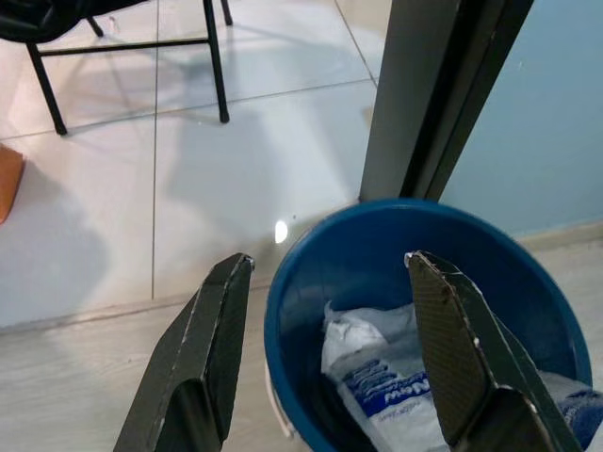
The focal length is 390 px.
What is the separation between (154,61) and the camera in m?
1.074

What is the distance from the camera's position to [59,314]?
70.2 centimetres

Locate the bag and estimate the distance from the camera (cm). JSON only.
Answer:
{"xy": [377, 377], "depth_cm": 48.2}

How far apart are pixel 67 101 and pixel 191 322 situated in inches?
44.92

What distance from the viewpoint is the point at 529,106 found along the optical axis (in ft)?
1.330

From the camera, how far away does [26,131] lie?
0.934 meters

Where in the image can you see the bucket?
[377, 255]

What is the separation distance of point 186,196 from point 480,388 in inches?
32.62

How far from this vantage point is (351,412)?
0.433m

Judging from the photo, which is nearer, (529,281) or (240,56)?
(529,281)

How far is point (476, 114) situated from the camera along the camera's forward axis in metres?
0.393

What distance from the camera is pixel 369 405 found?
0.431 m

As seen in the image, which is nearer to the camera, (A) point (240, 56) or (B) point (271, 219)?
(B) point (271, 219)

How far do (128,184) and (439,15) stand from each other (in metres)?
0.725

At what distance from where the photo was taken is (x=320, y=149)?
0.896 meters

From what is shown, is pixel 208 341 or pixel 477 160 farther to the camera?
pixel 477 160

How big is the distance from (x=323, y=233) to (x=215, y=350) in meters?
0.358

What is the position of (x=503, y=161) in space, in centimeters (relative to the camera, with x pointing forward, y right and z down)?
(48.2, 25.3, -8.2)

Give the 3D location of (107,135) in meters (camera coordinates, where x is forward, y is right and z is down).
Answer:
(0.927, -0.479, -0.222)
